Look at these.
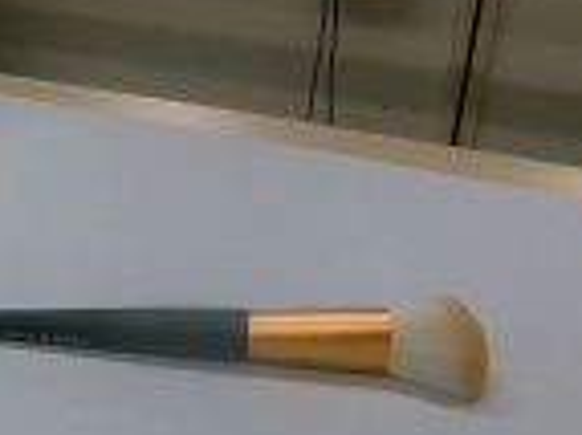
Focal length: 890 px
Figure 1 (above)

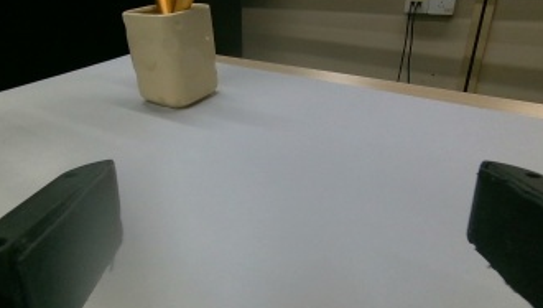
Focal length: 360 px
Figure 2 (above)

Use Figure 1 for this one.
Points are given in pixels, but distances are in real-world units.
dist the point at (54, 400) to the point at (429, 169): 31 cm
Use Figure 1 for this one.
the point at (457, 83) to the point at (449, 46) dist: 6 cm
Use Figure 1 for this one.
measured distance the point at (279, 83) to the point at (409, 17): 24 cm
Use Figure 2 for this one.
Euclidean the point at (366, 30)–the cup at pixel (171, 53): 125 cm
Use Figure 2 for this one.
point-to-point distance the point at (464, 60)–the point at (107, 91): 129 cm
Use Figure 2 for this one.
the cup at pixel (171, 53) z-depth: 39 cm
